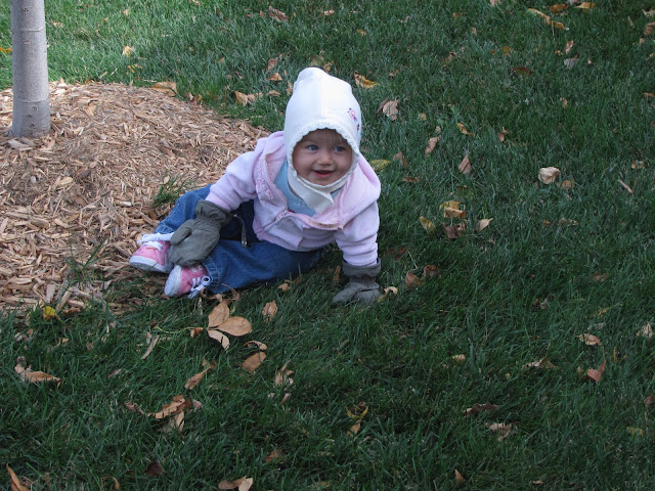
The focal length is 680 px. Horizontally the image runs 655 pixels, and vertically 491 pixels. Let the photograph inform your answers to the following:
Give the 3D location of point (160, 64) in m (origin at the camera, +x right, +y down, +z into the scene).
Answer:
(-1.26, -1.37, 5.13)

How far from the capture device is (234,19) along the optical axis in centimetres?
582

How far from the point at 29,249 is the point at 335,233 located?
4.61 feet

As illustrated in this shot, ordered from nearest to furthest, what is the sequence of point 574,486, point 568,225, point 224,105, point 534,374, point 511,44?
1. point 574,486
2. point 534,374
3. point 568,225
4. point 224,105
5. point 511,44

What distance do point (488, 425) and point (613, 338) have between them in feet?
2.60

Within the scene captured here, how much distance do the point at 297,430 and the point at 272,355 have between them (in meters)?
0.40

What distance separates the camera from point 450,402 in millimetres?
2605

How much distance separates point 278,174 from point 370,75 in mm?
2420

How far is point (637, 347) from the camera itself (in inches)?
115

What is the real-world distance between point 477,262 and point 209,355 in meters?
1.41

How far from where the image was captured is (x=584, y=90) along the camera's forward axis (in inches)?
192

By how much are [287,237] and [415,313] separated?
681mm

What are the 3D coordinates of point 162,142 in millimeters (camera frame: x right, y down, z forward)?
(-968, -603, 3979)

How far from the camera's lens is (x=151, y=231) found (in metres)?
3.41

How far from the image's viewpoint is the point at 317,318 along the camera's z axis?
3.02 meters

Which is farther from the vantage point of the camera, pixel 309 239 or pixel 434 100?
pixel 434 100

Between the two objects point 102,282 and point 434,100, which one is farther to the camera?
point 434,100

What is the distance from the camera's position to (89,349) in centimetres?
264

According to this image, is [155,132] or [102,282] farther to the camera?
[155,132]

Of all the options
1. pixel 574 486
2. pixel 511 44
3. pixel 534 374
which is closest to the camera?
pixel 574 486

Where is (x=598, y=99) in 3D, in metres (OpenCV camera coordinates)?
(1.89, -1.02, 4.74)

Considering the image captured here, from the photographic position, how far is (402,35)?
5652 mm

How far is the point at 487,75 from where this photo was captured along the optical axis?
16.7 feet
